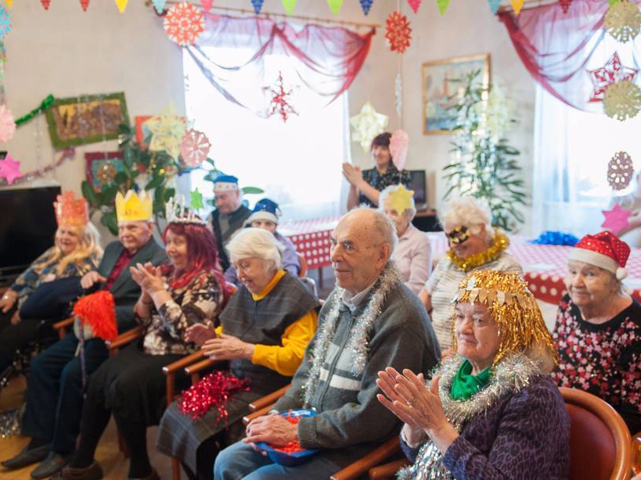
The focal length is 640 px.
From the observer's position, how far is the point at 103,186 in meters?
5.11

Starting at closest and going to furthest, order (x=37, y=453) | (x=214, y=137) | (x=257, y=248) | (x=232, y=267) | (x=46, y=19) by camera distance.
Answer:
(x=257, y=248) < (x=37, y=453) < (x=232, y=267) < (x=46, y=19) < (x=214, y=137)

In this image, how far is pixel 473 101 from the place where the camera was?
21.4ft

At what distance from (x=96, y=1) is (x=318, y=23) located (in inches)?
89.7

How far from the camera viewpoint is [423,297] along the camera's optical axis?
316 cm

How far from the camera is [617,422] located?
166cm

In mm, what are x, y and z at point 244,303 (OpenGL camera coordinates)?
(-335, -281, -2807)

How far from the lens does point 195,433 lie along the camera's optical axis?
255cm

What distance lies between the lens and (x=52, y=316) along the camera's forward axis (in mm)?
3709

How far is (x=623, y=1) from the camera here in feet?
11.7

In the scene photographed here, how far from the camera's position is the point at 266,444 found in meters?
2.11

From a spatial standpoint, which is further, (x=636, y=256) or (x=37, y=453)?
(x=636, y=256)

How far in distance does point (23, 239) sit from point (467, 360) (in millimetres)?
3931

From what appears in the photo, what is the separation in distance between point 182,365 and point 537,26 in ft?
16.0

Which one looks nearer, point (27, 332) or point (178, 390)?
point (178, 390)

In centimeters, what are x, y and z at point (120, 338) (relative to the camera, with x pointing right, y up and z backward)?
(-102, -51, -324)

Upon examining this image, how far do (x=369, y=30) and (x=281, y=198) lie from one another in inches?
85.2

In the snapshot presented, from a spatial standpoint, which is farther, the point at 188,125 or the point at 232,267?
the point at 188,125

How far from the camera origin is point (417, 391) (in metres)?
1.61

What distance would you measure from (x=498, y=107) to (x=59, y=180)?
4.11m

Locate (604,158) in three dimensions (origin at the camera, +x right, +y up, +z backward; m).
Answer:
(2.62, 0.75, -5.96)

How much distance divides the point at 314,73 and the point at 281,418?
191 inches

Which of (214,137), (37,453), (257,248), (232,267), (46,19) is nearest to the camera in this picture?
(257,248)
